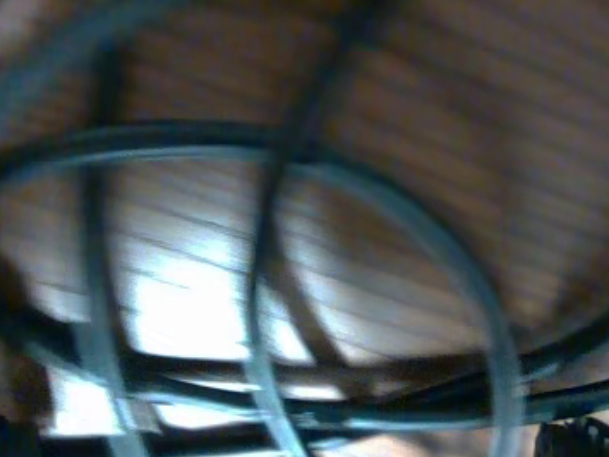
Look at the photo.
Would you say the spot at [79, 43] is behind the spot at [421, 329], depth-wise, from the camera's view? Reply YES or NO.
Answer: NO
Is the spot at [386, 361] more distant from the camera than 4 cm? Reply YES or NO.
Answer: YES
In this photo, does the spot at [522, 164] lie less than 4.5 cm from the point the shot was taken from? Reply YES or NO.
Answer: NO
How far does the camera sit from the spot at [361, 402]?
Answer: 10.0 cm
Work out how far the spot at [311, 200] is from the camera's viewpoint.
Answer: 8.5 cm
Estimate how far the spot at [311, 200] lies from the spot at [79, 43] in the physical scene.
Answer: 3.8 cm
